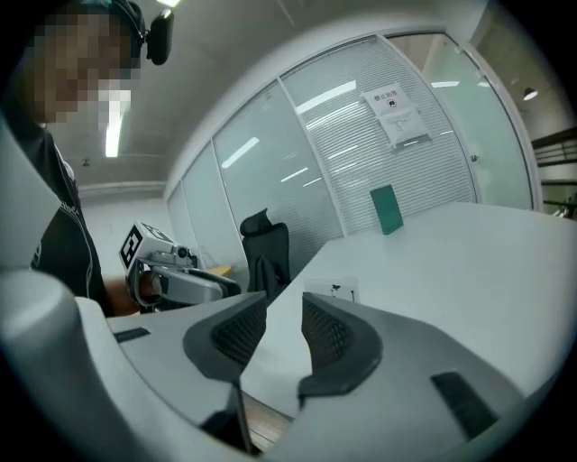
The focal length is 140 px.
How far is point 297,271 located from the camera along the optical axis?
1284 millimetres

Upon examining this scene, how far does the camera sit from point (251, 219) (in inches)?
44.86

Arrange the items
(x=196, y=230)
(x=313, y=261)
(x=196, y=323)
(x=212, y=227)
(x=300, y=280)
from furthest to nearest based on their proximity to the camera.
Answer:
(x=196, y=230) > (x=212, y=227) > (x=313, y=261) > (x=300, y=280) > (x=196, y=323)

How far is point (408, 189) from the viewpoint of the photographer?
29.31 inches

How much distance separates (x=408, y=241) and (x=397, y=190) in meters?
0.517

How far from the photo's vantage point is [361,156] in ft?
2.821

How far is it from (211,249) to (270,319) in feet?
6.292

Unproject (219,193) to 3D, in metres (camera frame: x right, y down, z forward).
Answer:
(-0.864, -0.434, 1.600)

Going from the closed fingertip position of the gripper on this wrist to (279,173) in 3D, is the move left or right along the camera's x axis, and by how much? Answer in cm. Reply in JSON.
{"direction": "left", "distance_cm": 6.1}

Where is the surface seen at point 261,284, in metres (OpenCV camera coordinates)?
(-0.189, 0.407, 0.920)

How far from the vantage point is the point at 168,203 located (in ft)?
8.572

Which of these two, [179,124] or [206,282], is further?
[179,124]

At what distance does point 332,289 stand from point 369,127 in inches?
45.56

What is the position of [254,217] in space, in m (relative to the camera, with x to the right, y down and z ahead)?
(-0.277, -0.082, 1.127)

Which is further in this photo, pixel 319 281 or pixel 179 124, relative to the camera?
pixel 179 124

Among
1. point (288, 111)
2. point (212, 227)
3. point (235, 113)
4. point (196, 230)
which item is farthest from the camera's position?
point (196, 230)

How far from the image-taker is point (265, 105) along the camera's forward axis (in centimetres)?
110.6

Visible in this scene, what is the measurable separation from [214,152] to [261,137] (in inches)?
30.97

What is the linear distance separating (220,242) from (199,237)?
60.0 cm

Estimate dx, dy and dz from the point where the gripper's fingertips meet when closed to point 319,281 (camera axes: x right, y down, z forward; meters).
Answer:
(0.055, 0.029, 0.088)

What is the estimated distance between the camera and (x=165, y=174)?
249.0cm

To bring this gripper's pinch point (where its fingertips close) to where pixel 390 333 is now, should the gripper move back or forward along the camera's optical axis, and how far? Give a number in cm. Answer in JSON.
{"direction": "back", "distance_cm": 6.0}

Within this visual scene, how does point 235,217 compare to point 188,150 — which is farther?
point 188,150

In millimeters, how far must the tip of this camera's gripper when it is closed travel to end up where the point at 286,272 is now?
871

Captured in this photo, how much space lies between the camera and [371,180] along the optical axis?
0.861 metres

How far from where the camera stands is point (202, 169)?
171.7cm

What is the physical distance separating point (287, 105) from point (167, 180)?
315.1 cm
